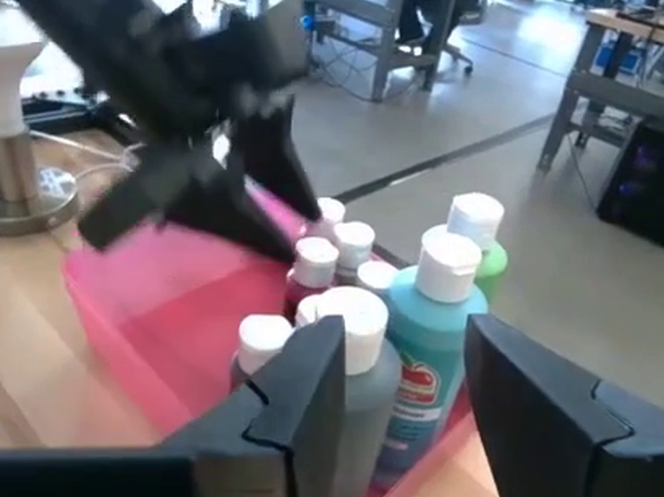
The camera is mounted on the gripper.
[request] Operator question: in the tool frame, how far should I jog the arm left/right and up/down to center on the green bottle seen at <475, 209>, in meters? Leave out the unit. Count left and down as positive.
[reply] (-0.046, 0.022)
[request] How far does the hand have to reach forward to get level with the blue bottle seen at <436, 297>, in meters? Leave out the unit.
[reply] 0.126
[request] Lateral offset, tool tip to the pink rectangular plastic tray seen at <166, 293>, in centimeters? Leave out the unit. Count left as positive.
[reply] 16.6
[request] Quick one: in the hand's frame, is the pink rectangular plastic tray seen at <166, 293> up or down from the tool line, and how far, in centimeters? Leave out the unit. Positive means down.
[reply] 11.8
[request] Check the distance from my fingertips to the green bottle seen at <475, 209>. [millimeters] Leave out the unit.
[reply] 180
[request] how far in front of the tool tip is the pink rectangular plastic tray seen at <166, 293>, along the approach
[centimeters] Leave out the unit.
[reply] 27.2
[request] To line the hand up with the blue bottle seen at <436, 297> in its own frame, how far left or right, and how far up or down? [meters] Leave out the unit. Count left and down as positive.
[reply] (-0.021, 0.050)
